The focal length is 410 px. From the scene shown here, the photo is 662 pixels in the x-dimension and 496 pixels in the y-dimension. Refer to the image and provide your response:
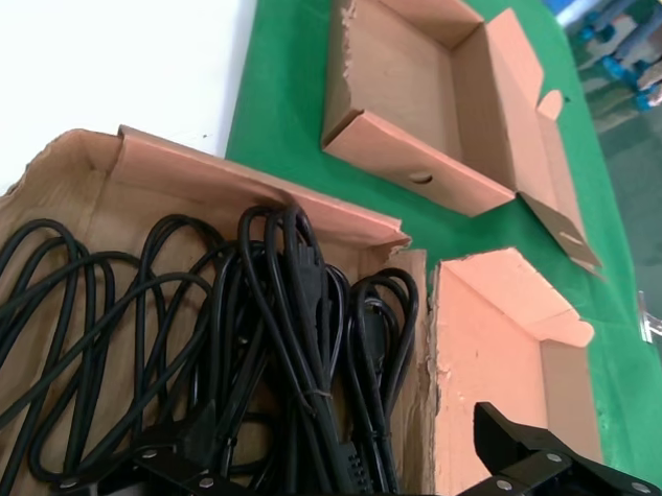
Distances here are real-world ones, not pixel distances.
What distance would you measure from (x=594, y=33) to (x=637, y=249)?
2367mm

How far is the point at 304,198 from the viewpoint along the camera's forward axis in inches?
9.45

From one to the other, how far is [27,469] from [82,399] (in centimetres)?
3.1

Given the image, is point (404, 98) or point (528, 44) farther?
point (528, 44)

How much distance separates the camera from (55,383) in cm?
18.6

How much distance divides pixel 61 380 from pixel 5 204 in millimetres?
83

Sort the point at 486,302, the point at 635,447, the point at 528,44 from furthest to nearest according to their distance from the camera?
the point at 528,44 → the point at 635,447 → the point at 486,302

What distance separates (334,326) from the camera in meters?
0.243

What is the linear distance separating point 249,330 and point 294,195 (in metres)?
0.080

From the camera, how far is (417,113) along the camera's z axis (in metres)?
0.419

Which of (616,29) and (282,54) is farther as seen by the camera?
(616,29)

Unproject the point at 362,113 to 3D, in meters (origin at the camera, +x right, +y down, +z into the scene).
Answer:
(0.022, -0.096, 0.292)

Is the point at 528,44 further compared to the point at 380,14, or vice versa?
the point at 528,44

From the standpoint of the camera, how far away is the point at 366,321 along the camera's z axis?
24.9 cm

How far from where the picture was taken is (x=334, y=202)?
9.77 inches

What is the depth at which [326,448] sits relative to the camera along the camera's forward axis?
175mm

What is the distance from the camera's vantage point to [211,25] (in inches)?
12.87

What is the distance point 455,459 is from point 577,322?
188mm

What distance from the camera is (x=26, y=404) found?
0.171 meters

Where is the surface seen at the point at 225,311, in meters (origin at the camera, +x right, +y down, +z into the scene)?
(-0.052, 0.032, 0.203)

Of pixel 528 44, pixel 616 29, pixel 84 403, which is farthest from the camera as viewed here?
pixel 616 29

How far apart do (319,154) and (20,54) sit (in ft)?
0.656

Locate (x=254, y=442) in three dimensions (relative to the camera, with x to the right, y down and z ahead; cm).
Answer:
(-4.1, 10.6, 22.1)
